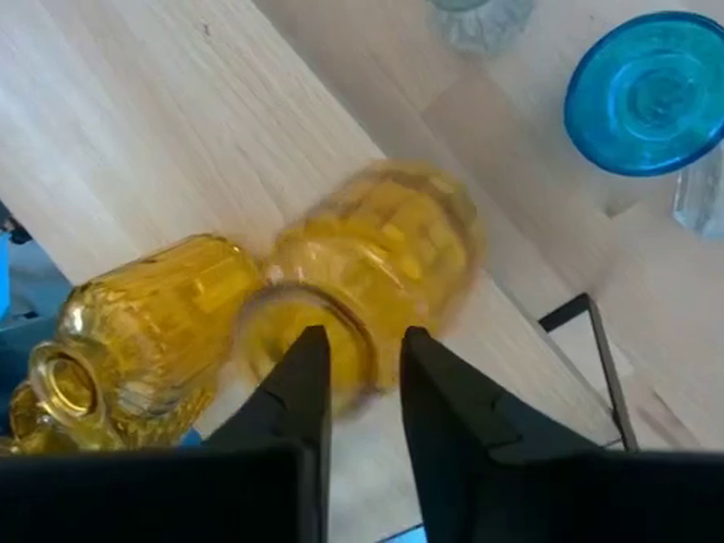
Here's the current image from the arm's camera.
Operator: Please tell me whether pixel (340, 85) or pixel (98, 148) is farther from the camera.
Robot: That's pixel (340, 85).
Operator: how far between pixel (98, 148) and pixel (340, 85)
Robot: Somewhere around 169mm.
Operator: Any idea how far pixel (487, 417) is from pixel (279, 204)?
Robot: Just about 176mm.
Operator: Say the depth of pixel (344, 35).
Robot: About 332mm.
Operator: please estimate depth for pixel (516, 264)
Robot: Depth: 349mm.
Operator: Tell me how far into the scene pixel (116, 122) sits, measured from the camera.
Robot: 240mm or so.
Operator: What's the depth of pixel (279, 204) in this frame?
Robot: 228mm from the camera.
